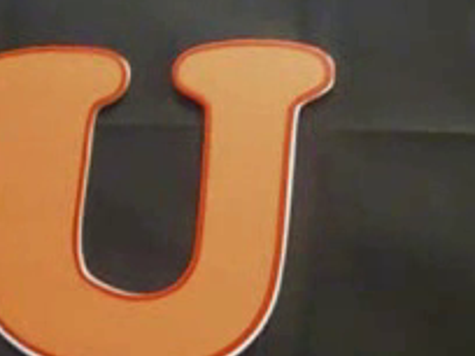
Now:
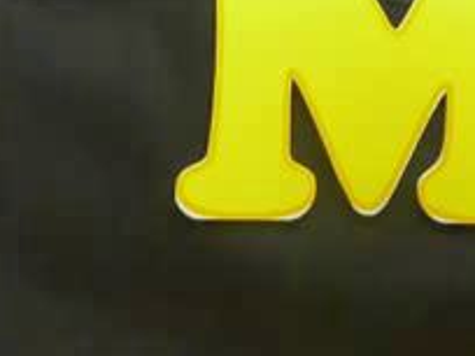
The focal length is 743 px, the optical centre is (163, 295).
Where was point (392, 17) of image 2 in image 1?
out of view
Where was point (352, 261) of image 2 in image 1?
out of view
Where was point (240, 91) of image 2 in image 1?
out of view
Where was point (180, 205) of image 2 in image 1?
out of view
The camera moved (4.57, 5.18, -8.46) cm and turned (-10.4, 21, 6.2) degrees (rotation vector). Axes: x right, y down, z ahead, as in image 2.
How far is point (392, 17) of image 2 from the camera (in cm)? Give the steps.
Match in image 1: out of view, so can't triangulate
Depth ≈ 56.2 cm
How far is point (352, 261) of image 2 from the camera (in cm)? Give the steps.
Match in image 1: out of view, so can't triangulate
Depth ≈ 61.4 cm
